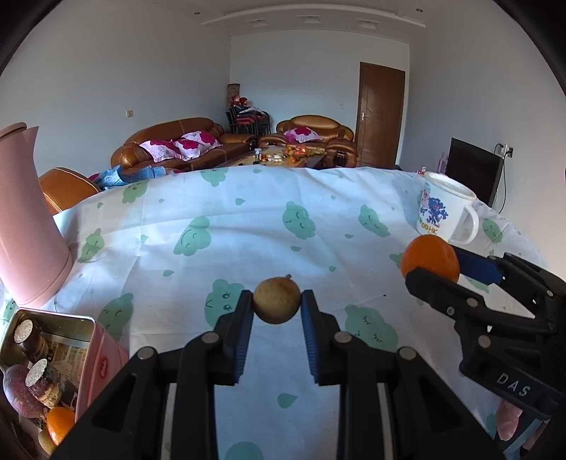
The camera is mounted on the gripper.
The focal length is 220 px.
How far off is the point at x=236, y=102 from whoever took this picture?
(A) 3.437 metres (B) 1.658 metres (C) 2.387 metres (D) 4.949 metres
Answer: A
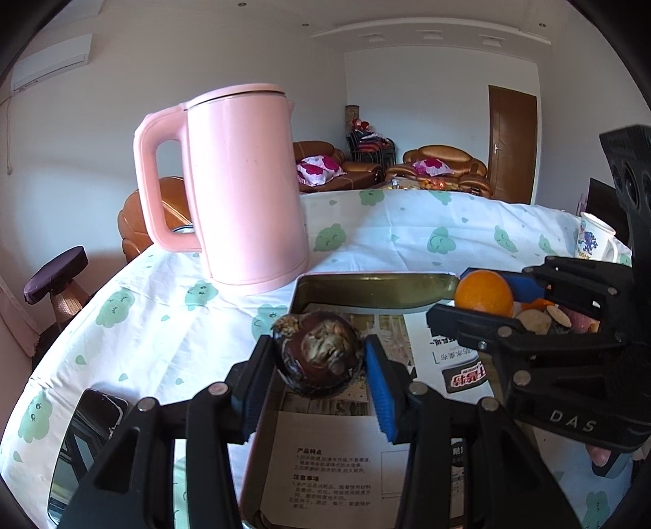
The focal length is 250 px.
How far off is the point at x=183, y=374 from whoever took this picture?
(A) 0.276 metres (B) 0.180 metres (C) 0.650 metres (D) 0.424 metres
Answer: B
